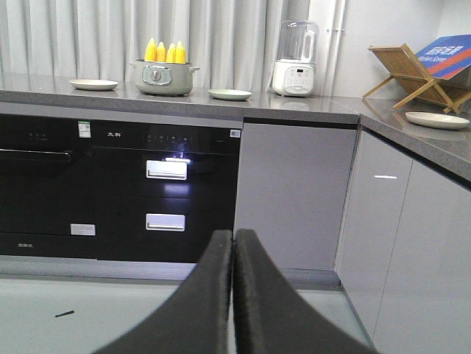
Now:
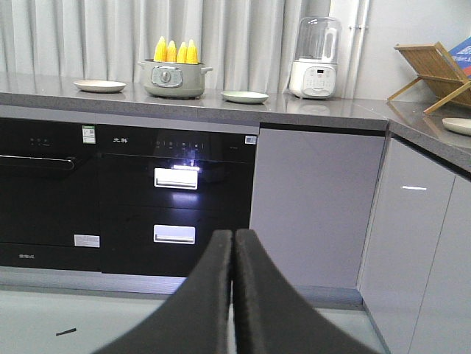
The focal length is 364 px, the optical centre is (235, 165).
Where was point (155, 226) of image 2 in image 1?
[147, 215]
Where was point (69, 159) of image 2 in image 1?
[66, 152]
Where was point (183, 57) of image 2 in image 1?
[172, 57]
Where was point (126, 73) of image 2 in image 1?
[118, 72]
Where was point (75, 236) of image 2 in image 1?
[71, 225]
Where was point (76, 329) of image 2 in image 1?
[74, 311]
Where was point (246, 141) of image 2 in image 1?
[231, 135]
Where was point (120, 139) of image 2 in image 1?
[114, 134]
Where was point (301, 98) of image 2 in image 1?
[282, 96]
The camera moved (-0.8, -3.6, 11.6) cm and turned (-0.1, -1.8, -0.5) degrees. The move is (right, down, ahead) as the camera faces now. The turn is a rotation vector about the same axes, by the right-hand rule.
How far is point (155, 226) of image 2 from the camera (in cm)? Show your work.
In image 1: (147, 215)
Lens distortion: small
With the camera's turn undone = (147, 215) rotated by (0.1, 1.8, 0.5) degrees = (159, 213)
Disparity in y = 213 - 226 = -13 px
Pixels from centre = 213 - 165 = 48 px
Depth = (focal length * move down - pixels from centre * move ahead) / disparity = (364 * (-3.6) - 48 * 11.6) / (-13) = (-1310.4 - 556.8) / (-13) = -1867.2 / (-13) = 143.6 cm
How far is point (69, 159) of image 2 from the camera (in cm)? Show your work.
In image 1: (66, 152)
Lens distortion: small
With the camera's turn undone = (66, 152) rotated by (0.1, 1.8, 0.5) degrees = (80, 150)
Disparity in x = 80 - 69 = 11 px
Pixels from centre = 80 - 235 = -155 px
Depth = (focal length * move right - pixels from centre * move ahead) / disparity = (364 * (-0.8) - (-155) * 11.6) / 11 = (-291.2 - (-1798)) / 11 = 1506.8 / 11 = 137.0 cm
